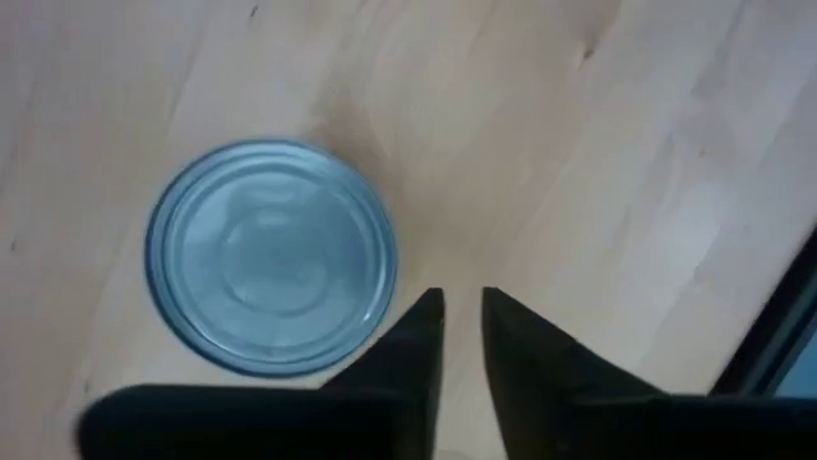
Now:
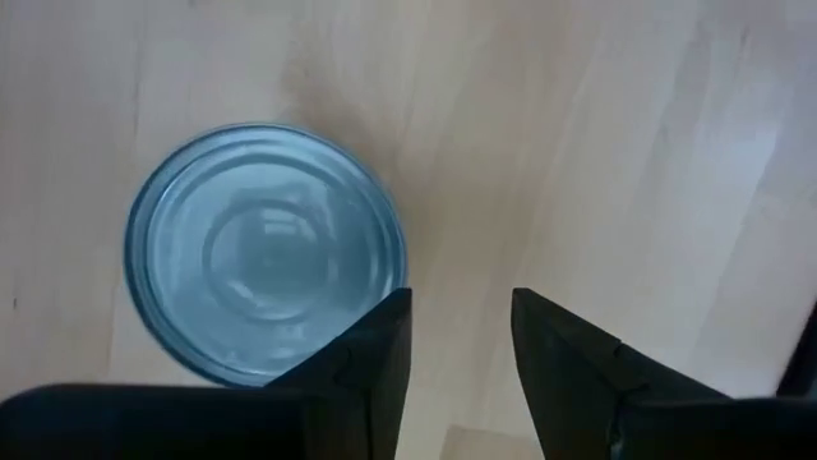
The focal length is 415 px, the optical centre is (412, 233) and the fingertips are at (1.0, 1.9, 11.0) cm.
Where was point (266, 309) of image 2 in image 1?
[262, 304]
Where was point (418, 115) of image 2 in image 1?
[428, 155]
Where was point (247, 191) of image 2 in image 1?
[262, 196]
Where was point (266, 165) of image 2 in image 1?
[283, 175]
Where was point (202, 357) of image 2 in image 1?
[197, 335]
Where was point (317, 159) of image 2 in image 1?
[330, 177]
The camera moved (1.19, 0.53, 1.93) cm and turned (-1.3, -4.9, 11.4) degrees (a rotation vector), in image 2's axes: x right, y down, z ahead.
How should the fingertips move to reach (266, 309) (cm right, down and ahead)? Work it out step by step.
Same point in image 1: (262, 304)
Lens distortion: small
Without the rotation = (262, 304) rotated by (1.3, 4.9, -11.4) degrees = (317, 317)
Shift in x = 317 - 266 = 51 px
Pixels from centre = 317 - 412 = -95 px
Depth = (focal length × move right - pixels from centre × move ahead) / shift = (415 × 1.19 - (-95) × 1.93) / 51 = (493.85 - (-183.35)) / 51 = 677.2 / 51 = 13.3 cm
Right of the camera = (x - centre x) × depth / focal length = (266 - 412) × 13.3 / 415 = -4.7 cm
Down from the camera = (y - centre y) × depth / focal length = (309 - 233) × 13.3 / 415 = 2.4 cm
Offset = (right, down, depth) - fingertips = (-4.7, 2.4, 13.3) - (1.0, 1.9, 11.0) = (-5.7, 0.5, 2.3) cm
Would the fingertips close on that exact spot? no
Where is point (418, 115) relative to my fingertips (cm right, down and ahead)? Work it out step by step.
Same point in image 1: (428, 155)
Lens distortion: small
Without the rotation = (428, 155) rotated by (1.3, 4.9, -11.4) degrees = (447, 140)
Shift in x = 447 - 418 = 29 px
Pixels from centre = 447 - 412 = 35 px
Depth = (focal length × move right - pixels from centre × move ahead) / shift = (415 × 1.19 - 35 × 1.93) / 29 = (493.85 - 67.55) / 29 = 426.3 / 29 = 14.7 cm
Right of the camera = (x - centre x) × depth / focal length = (418 - 412) × 14.7 / 415 = 0.2 cm
Down from the camera = (y - centre y) × depth / focal length = (115 - 233) × 14.7 / 415 = -4.2 cm
Offset = (right, down, depth) - fingertips = (0.2, -4.2, 14.7) - (1.0, 1.9, 11.0) = (-0.8, -6.1, 3.7) cm
Would the fingertips close on that exact spot? no
